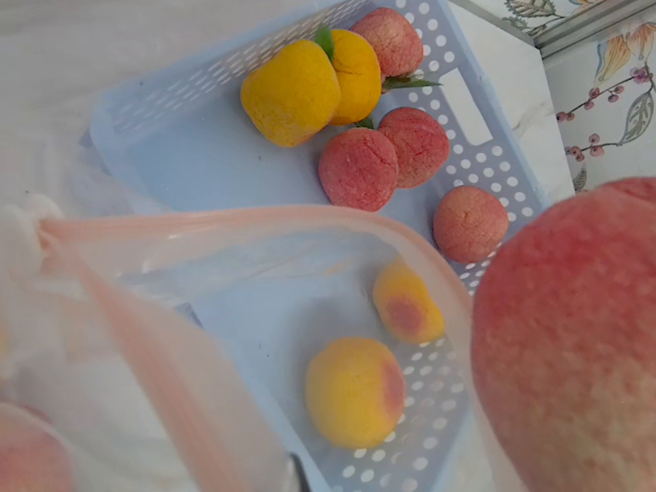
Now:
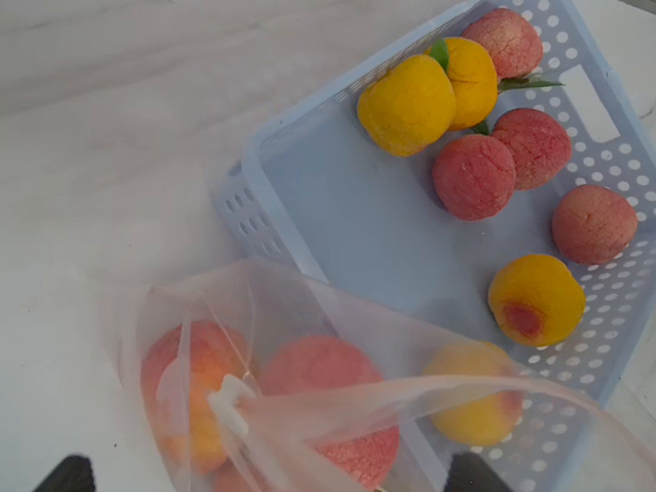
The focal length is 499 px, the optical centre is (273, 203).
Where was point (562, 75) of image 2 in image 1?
[441, 77]
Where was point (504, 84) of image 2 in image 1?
[389, 83]
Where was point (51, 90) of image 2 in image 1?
out of view
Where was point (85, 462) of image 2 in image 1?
on the gripper
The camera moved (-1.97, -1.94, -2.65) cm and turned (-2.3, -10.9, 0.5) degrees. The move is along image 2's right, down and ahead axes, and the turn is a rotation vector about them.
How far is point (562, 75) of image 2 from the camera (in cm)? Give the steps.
In image 1: (441, 77)
Lens distortion: small, but non-square pixels can throw off triangulation
Estimated depth ≈ 42.6 cm
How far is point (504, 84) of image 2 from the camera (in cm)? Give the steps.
In image 1: (389, 83)
Lens distortion: small, but non-square pixels can throw off triangulation
Estimated depth ≈ 40.9 cm
